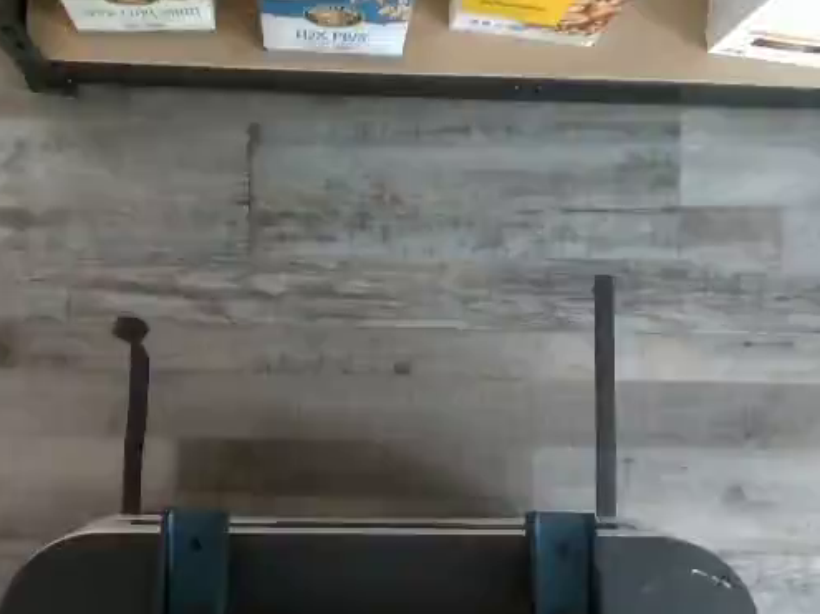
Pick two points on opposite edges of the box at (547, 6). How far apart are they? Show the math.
Actual size ~ 14.2 cm
Edges: (451, 6), (623, 6)
Apparent size = 623 - 451 = 172 px
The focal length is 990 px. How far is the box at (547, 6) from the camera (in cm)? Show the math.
Depth = focal length * actual size / apparent size = 990 * 14.2 / 172 = 81.7 cm
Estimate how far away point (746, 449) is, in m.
0.975
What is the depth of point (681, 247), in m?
0.980
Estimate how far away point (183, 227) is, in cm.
99.1
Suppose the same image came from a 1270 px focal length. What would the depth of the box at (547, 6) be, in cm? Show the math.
Depth = focal length * actual size / apparent size = 1270 * 14.2 / 172 = 104.8 cm
